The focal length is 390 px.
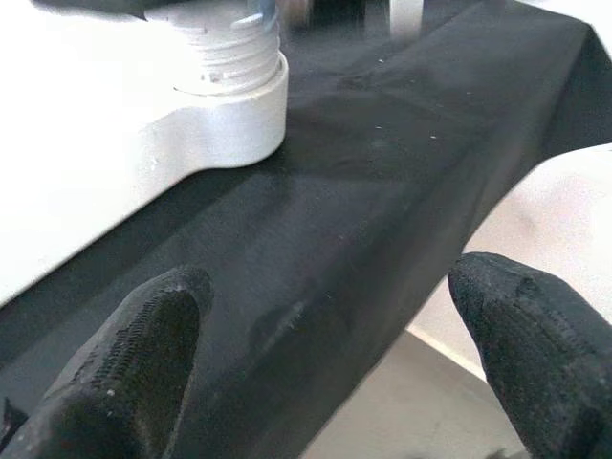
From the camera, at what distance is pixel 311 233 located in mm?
197

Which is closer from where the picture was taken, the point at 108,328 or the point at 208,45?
the point at 108,328

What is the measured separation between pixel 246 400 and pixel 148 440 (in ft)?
0.301

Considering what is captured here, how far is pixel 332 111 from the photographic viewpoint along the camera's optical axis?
256 mm

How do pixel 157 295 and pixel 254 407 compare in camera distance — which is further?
pixel 254 407

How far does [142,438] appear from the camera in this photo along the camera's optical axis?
62 mm

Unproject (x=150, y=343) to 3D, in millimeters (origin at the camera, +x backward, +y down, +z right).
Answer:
(-71, 21, -29)

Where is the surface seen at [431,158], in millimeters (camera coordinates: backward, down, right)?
(-237, -43, 75)

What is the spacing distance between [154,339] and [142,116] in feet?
0.432

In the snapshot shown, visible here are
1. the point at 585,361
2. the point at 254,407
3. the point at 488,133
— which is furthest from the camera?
the point at 488,133

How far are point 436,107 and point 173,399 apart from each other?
25.2 cm

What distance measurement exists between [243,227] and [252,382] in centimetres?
7.5

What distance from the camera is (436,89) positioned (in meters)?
0.279

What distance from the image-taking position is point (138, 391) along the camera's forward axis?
0.064 metres

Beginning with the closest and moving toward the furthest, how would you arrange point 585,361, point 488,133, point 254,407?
point 585,361 → point 254,407 → point 488,133

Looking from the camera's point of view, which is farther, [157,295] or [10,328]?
[10,328]

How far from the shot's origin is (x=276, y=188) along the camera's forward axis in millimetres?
212

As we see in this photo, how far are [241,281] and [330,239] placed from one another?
49mm

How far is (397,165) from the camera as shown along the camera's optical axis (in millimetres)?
231

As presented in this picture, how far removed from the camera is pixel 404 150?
240 millimetres

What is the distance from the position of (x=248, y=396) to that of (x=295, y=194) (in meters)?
0.105

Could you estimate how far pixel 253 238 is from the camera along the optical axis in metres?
0.192

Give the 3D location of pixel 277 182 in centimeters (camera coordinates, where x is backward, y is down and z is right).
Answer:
(-21.5, -2.6, -1.7)
